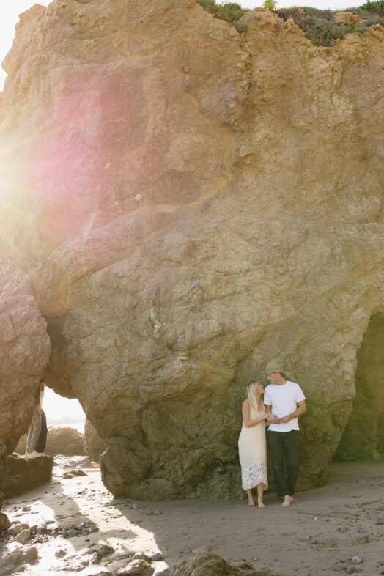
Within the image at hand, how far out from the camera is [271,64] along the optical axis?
30.3ft

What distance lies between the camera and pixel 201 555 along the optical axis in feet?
12.4

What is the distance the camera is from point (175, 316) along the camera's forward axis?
8.21 meters

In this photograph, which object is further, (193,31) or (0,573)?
(193,31)

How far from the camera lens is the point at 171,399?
812 cm

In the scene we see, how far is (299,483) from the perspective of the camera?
7979 mm

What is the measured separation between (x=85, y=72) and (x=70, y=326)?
397cm

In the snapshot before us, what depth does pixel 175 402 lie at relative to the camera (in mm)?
8191

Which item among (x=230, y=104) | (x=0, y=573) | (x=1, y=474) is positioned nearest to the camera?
(x=0, y=573)

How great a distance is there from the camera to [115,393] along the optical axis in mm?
8228

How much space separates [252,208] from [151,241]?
5.30 ft

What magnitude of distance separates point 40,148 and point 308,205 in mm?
4281

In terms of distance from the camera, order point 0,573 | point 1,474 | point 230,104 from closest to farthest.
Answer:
point 0,573 < point 1,474 < point 230,104

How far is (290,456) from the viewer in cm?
751

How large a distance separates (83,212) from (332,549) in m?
6.02

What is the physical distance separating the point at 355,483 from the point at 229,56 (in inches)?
260

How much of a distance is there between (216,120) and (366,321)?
382 cm

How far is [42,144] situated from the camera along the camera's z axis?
9.23 meters

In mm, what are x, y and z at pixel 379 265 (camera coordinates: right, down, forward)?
(2737, -330, 8653)

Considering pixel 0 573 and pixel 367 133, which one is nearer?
pixel 0 573

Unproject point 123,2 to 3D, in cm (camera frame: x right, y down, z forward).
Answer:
(-110, -457, 930)

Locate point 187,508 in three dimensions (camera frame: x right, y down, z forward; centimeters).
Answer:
(-6, 273, 739)

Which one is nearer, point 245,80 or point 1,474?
point 1,474
